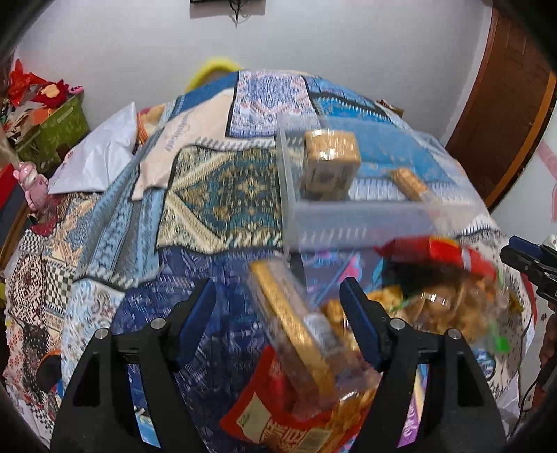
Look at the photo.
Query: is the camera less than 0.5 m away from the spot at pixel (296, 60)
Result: no
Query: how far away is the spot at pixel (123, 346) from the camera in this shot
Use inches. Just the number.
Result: 2.1
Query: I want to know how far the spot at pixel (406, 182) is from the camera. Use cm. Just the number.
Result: 26.1
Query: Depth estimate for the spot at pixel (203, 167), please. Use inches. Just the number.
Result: 11.8
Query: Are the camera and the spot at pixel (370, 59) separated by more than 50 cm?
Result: yes
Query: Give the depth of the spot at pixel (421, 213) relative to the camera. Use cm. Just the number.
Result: 17.1
